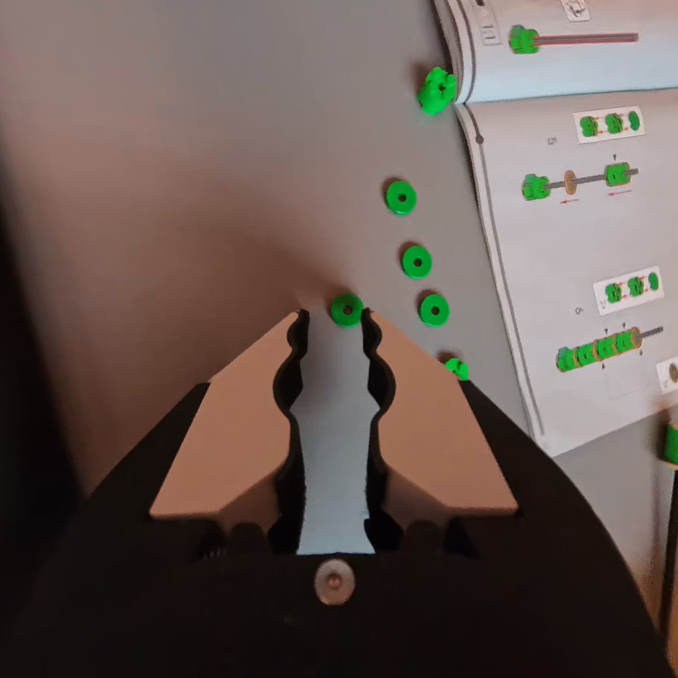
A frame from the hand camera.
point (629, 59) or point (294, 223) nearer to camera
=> Point (294, 223).
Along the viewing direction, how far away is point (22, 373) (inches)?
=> 4.7 inches.
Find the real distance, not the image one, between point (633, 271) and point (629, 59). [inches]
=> 4.7 inches.
